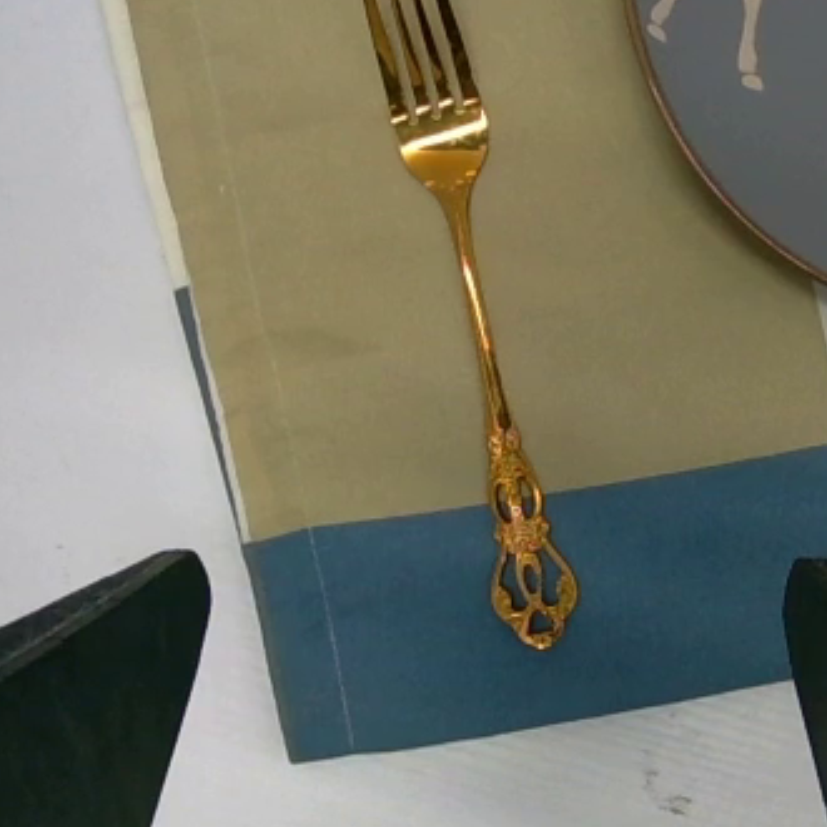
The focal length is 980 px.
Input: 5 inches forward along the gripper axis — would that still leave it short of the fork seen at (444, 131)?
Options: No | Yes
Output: Yes
